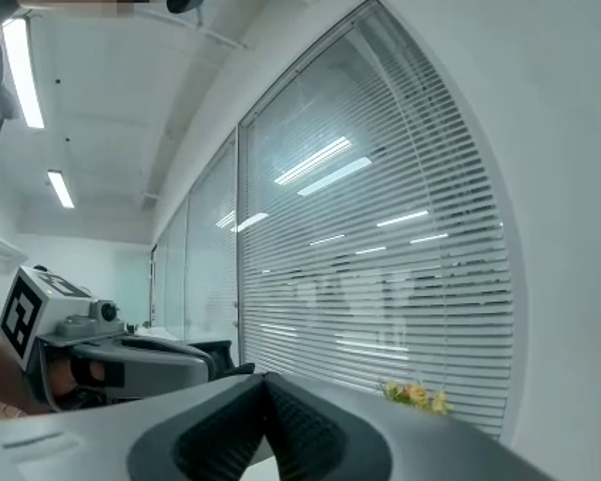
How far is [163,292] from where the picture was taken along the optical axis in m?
2.682

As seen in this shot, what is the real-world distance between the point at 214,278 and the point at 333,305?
3.304 feet

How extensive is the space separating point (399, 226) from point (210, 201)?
58.89 inches

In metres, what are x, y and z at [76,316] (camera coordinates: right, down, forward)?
(-0.188, 0.060, 0.117)

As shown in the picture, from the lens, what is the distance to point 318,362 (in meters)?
0.693

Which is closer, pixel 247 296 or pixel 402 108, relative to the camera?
pixel 402 108

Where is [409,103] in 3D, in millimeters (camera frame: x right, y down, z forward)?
(338, -420, 594)

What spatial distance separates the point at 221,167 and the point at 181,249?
3.622ft

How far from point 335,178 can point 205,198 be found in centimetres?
135.6

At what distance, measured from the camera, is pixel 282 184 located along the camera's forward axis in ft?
3.233

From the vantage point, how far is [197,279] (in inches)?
65.94

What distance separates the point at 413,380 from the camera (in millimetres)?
463

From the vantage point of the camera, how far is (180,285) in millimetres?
2052

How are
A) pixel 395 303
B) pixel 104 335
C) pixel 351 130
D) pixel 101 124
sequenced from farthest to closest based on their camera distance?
pixel 101 124 → pixel 351 130 → pixel 395 303 → pixel 104 335

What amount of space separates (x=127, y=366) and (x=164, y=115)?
3102 millimetres

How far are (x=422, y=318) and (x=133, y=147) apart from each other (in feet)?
12.180

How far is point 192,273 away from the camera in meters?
1.774

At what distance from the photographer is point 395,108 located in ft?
2.068

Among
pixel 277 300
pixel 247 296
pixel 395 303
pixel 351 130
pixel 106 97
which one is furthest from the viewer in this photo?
pixel 106 97

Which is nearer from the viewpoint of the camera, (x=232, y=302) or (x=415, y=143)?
(x=415, y=143)

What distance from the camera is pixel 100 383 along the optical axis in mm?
93

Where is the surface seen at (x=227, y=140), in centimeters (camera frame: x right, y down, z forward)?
(-52.6, -76.4, 150.3)
